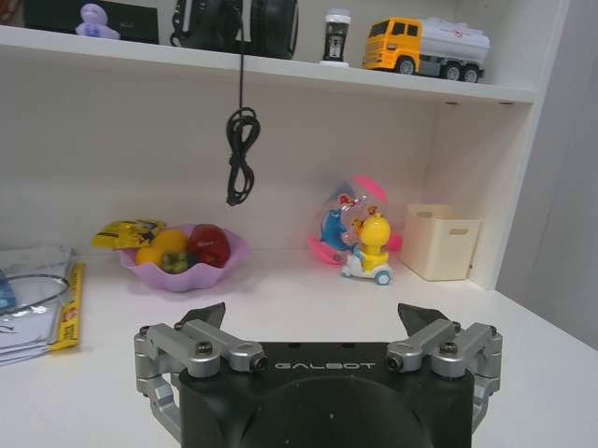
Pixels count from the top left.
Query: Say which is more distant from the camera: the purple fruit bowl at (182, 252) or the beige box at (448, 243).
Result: the beige box
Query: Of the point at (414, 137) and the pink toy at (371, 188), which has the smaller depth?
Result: the pink toy at (371, 188)
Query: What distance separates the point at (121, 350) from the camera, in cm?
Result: 42.5 cm
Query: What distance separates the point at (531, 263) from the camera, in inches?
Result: 40.8 in
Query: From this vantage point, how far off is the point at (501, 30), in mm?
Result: 622 mm
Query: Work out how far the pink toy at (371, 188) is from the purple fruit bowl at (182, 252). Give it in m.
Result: 0.356 m
